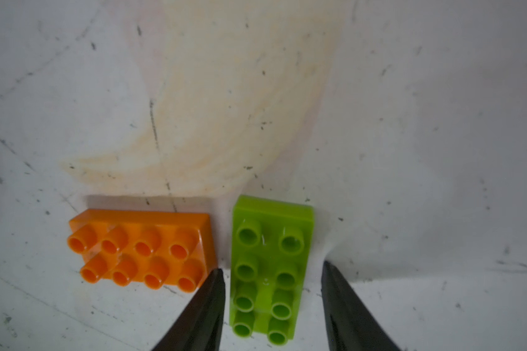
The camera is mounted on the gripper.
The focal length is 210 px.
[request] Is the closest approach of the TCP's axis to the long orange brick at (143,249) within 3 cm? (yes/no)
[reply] No.
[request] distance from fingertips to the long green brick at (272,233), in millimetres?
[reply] The gap is 29 mm.
